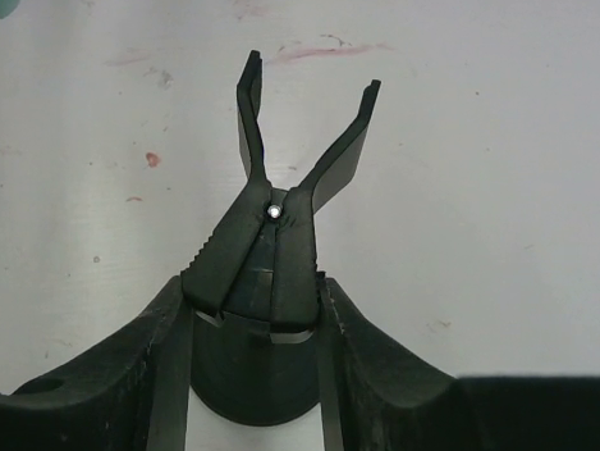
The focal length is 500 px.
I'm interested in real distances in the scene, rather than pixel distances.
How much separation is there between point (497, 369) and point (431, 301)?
6.2cm

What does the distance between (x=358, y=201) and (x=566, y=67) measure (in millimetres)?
232

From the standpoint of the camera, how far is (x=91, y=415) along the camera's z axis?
2.33 inches

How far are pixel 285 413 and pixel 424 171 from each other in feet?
0.684

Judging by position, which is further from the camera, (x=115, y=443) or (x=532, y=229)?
(x=532, y=229)

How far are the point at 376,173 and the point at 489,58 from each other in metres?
0.156

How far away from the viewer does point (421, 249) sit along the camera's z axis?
37.5 cm

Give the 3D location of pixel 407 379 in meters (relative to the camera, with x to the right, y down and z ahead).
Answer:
(0.016, 0.023, 0.076)

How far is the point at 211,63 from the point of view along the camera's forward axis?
1.360ft

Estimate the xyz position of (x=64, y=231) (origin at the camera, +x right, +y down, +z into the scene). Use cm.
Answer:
(-17.0, 0.4, 35.5)

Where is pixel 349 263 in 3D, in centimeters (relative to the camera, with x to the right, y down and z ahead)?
(3.6, 2.7, 36.6)

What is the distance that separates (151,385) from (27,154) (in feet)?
1.150

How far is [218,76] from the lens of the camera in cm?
41.1

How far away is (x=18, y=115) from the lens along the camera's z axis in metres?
0.383

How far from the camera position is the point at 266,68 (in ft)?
1.371

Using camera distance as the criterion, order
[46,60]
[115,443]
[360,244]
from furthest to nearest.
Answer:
[46,60] → [360,244] → [115,443]

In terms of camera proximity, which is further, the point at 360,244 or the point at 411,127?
the point at 411,127

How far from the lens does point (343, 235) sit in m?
0.373

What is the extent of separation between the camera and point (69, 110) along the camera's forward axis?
0.388m

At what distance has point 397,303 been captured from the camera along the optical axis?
14.16 inches

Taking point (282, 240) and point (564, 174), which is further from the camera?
point (564, 174)

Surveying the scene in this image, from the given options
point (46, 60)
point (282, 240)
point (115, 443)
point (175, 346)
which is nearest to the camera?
point (115, 443)

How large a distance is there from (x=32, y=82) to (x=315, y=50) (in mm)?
234
